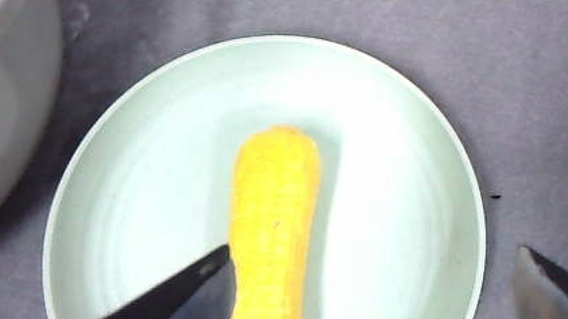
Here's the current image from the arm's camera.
Where's the yellow corn near (267, 271) relative to you, gripper frame, all three ways? (Unit: inches) No need to be exact. Number only. Positive means left and down and forward. [+2, +3, +4]
How much reach is still needed along the approach axis to get level with the pale green plate near (393, 184)? (Unit: inches) No need to be exact. Number only. 6
Is the gripper's aim off the pale green plate near (393, 184) by no more than 1 in? Write 1 for yes and 0 for no. 0
